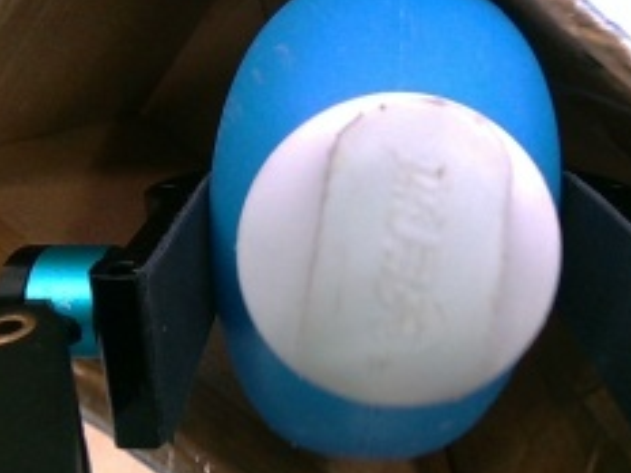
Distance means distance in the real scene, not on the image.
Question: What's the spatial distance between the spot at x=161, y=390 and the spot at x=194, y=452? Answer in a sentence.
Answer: A string stretched from the spot at x=161, y=390 to the spot at x=194, y=452 would measure 0.8 inches.

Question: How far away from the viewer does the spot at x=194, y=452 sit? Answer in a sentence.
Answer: From the lens, the spot at x=194, y=452 is about 3.7 inches away.

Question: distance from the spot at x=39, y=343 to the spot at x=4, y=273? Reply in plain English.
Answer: Straight-line distance, the spot at x=39, y=343 to the spot at x=4, y=273: 0.7 inches.

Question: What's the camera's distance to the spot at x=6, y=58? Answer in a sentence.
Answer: Measured from the camera, the spot at x=6, y=58 is 4.5 inches away.

